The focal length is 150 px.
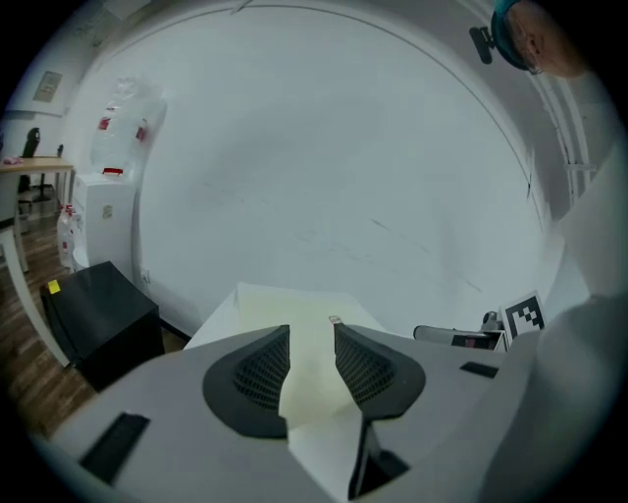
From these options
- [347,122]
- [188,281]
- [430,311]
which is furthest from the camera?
[430,311]

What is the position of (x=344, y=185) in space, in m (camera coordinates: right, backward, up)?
(0.110, -0.498, 0.239)

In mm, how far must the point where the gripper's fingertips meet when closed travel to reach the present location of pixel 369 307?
613

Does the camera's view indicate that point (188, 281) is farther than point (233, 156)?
Yes

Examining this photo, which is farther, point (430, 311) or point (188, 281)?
point (430, 311)

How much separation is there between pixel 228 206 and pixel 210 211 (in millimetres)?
85

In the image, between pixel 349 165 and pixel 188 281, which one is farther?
pixel 188 281

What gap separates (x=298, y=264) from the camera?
0.57 meters

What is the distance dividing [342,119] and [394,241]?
511 millimetres

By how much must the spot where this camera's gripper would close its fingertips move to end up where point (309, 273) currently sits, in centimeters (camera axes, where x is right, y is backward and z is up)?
(-2.6, -47.3, -3.4)

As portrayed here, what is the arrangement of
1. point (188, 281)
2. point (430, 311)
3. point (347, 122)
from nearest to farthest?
1. point (347, 122)
2. point (188, 281)
3. point (430, 311)

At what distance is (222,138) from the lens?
0.43 m

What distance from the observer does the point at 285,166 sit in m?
0.48

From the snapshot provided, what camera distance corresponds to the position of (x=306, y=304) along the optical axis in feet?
0.99

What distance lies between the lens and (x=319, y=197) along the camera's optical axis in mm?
509

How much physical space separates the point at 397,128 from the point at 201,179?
0.81 meters

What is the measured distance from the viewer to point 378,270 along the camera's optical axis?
58.6 centimetres

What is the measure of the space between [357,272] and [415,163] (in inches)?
20.00

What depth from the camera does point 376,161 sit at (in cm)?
47.5

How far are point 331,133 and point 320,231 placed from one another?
0.36 meters

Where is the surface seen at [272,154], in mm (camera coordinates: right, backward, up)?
(-149, -464, 347)

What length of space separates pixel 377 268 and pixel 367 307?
189 millimetres

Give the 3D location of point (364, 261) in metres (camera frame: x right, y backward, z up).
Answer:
(0.202, -0.574, -0.041)

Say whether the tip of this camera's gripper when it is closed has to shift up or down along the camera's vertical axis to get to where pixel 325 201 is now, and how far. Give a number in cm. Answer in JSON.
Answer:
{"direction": "up", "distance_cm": 23.2}

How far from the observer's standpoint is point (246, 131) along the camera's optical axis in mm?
434

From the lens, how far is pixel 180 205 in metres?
0.49

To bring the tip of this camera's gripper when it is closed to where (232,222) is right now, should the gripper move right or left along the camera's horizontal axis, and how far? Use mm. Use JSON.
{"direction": "left", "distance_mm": 325}
